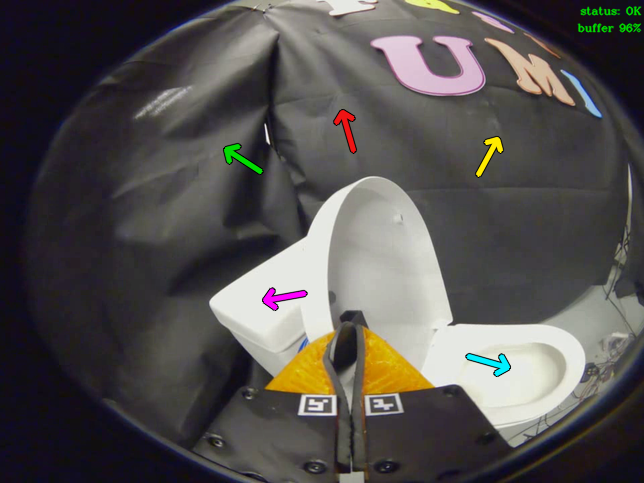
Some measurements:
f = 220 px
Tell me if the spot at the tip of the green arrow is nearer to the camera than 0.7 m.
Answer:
Yes
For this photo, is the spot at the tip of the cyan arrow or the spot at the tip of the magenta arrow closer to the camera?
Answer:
The spot at the tip of the magenta arrow is closer to the camera.
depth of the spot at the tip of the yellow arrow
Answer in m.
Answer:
Roughly 0.375 m.
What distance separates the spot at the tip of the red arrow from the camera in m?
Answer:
It's roughly 0.491 m from the lens.
